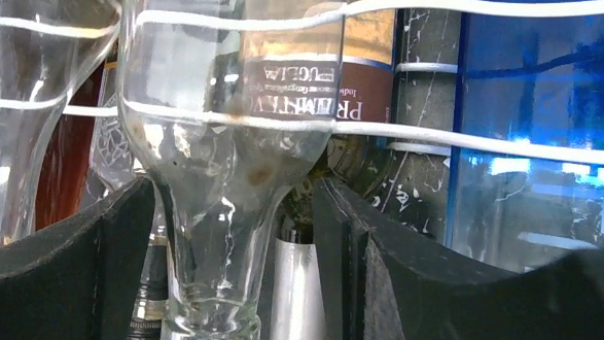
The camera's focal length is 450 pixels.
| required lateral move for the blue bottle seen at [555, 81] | Right |
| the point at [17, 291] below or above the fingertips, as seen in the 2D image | Below |
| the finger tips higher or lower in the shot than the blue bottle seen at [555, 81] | Lower |
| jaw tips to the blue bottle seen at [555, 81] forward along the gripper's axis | 0.07m |
